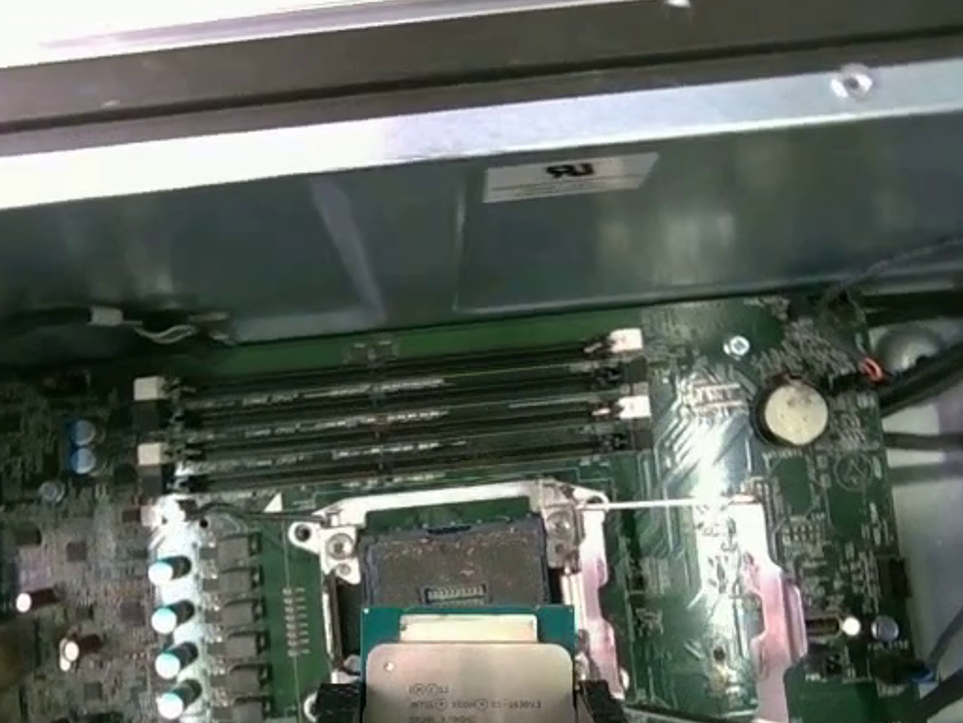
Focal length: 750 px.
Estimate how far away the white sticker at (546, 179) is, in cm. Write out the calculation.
Physical size: about 3.0 cm
Opposite edges: (485, 185), (650, 169)
Size in the image = sqrt((650 - 485)^2 + (185 - 169)^2) = 166 px
Depth = focal length * physical size / size in the image = 750 * 3.0 / 166 = 13.6 cm
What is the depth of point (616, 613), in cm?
23.7
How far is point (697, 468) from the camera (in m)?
0.240
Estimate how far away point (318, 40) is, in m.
0.096
